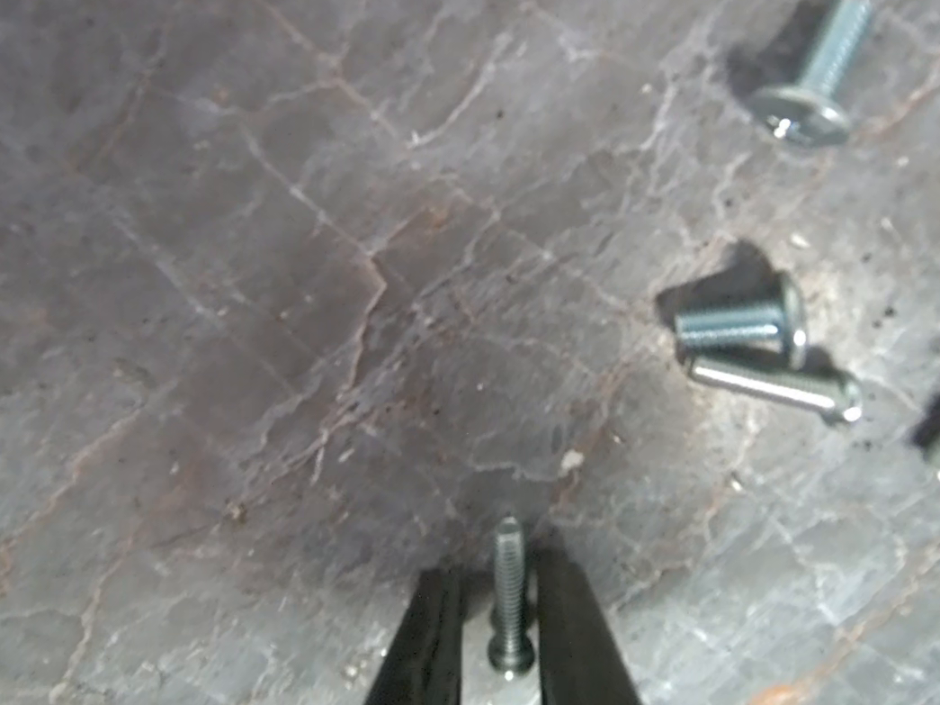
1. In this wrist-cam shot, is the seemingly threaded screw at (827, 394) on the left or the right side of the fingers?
Right
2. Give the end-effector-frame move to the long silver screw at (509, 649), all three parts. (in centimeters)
0.3 centimeters to the right; 0.6 centimeters down; 0.3 centimeters back
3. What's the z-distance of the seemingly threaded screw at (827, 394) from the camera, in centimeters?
About 8.1 centimeters
